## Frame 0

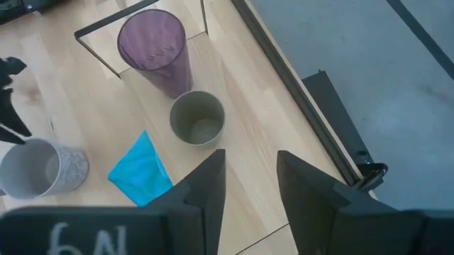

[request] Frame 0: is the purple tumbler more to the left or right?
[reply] left
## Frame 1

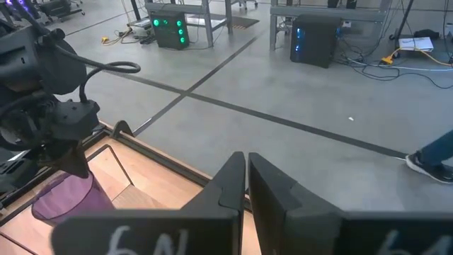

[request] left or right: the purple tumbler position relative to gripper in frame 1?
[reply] left
